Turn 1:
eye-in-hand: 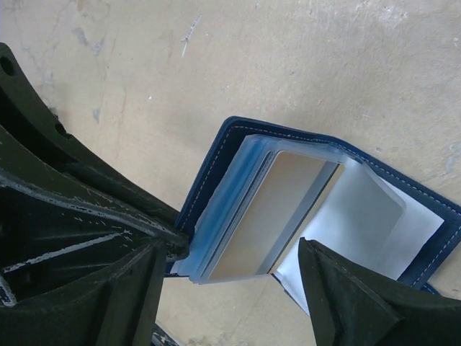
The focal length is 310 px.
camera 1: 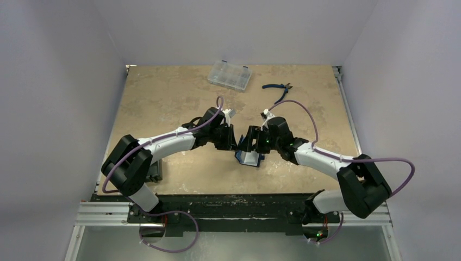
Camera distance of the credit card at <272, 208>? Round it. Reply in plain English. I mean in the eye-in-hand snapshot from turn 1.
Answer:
The depth is 16 cm.
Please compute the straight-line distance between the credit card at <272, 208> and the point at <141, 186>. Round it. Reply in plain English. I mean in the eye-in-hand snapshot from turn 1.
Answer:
Roughly 18 cm in a straight line.
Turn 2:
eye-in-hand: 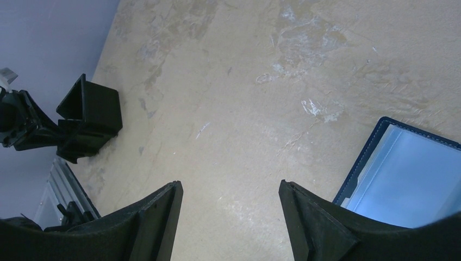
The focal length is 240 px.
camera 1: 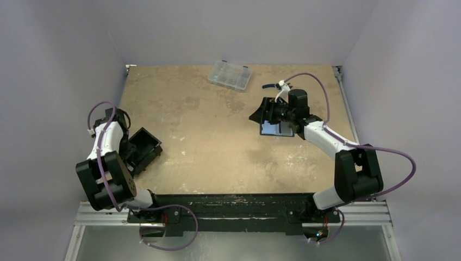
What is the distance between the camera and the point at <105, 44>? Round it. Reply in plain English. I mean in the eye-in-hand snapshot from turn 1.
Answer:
Its depth is about 33 cm.
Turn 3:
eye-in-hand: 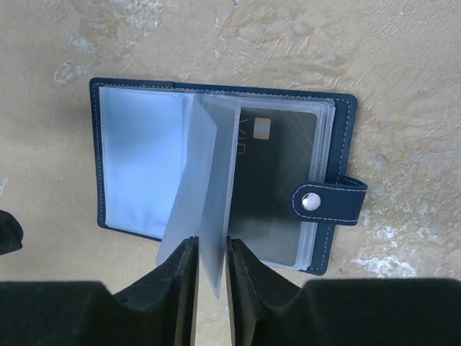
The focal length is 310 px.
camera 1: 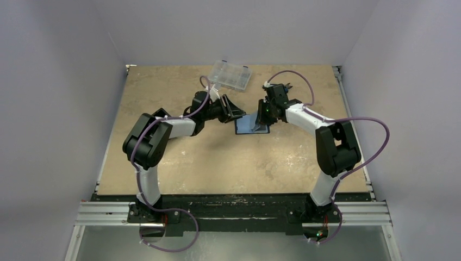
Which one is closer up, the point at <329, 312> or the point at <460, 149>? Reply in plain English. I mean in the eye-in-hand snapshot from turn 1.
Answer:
the point at <329, 312>
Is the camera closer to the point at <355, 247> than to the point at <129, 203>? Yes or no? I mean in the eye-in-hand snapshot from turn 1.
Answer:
no
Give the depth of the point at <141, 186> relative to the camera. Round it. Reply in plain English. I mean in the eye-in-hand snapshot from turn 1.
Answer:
Maybe 31 cm.
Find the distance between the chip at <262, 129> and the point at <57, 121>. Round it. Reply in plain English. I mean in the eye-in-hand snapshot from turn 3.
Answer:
My estimate is 15 cm.
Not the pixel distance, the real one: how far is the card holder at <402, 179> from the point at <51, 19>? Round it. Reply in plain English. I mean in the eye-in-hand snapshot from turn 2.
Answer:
That's roughly 76 cm.
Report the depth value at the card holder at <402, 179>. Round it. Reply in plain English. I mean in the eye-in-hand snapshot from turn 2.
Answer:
Estimated at 20 cm.
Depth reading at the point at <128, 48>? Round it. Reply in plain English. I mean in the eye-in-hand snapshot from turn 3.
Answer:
19 cm from the camera.
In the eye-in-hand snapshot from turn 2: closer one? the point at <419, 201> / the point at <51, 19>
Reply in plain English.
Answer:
That's the point at <419, 201>.
